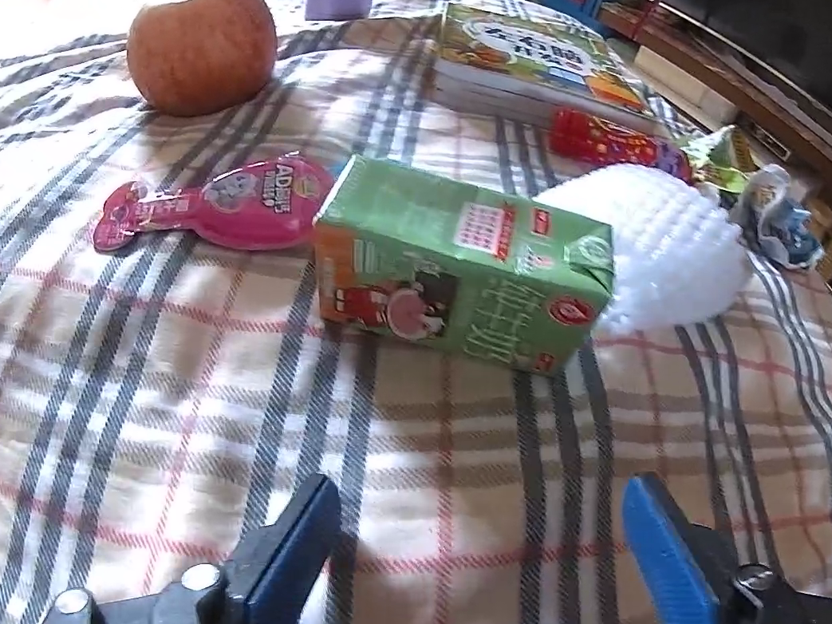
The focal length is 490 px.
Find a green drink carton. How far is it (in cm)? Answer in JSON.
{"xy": [462, 267], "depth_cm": 13.1}
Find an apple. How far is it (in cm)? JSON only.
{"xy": [203, 42], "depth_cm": 19.2}
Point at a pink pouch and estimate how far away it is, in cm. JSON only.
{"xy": [222, 207], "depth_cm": 16.1}
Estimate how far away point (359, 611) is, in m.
0.11
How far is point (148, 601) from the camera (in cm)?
6.5
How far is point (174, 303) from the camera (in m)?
0.15
